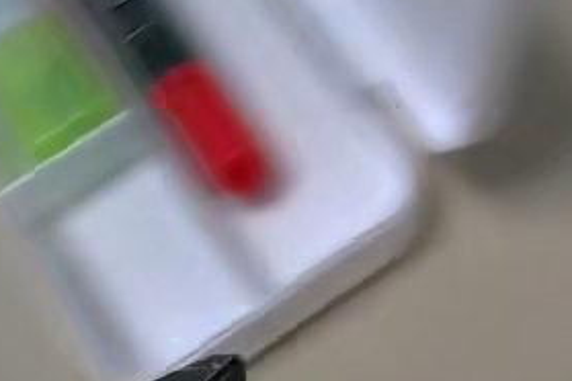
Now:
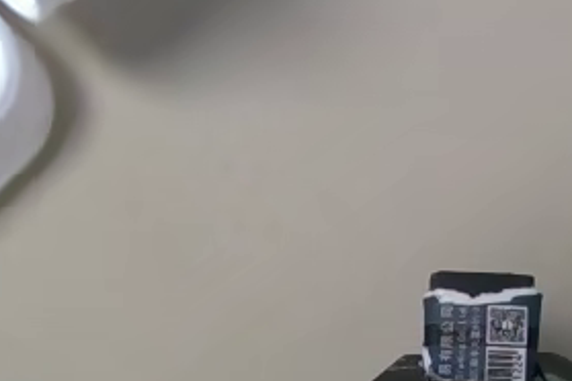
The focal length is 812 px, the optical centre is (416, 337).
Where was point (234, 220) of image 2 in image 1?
[556, 341]
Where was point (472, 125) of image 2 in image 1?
out of view
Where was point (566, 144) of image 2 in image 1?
out of view
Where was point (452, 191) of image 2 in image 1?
out of view
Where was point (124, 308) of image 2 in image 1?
out of view
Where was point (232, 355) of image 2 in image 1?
out of view
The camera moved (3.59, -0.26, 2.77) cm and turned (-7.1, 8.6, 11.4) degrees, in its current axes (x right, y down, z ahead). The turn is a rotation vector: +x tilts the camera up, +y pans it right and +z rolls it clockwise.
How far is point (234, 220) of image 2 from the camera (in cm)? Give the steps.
Match in image 1: (556, 341)
Lens distortion: small
Without the rotation = (556, 341) rotated by (7.1, -8.6, -11.4) degrees = (422, 225)
Shift in x = 422 - 234 = 188 px
Pixels from centre = 422 - 416 = 6 px
Depth = (focal length × move right - pixels from centre × move ahead) / shift = (812 × 3.59 - 6 × 2.77) / 188 = (2915.08 - 16.62) / 188 = 2898.46 / 188 = 15.4 cm
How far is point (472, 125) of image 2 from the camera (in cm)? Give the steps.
Match in image 1: out of view, so can't triangulate
Estimated depth ≈ 15.7 cm
